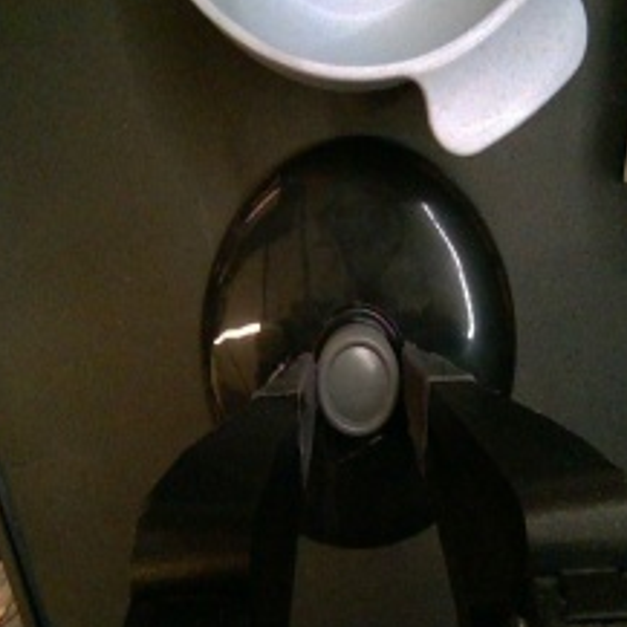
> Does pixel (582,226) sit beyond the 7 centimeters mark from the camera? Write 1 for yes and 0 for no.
1
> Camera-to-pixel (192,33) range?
17.3 centimeters
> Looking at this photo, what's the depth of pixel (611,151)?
16.4 centimeters
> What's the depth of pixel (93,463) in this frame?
19.6 centimeters
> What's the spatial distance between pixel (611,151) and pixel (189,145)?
16.0 centimeters
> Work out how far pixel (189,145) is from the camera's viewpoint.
17.8 centimeters
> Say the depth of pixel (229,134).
17.6 centimeters
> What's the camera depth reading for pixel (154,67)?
17.5 centimeters
